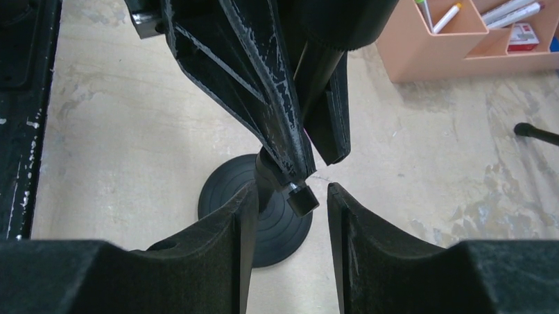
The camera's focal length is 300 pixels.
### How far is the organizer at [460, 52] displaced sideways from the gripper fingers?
20 centimeters right

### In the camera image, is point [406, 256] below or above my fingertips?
below

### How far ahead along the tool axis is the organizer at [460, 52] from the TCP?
25 centimeters

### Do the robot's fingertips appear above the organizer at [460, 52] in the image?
no

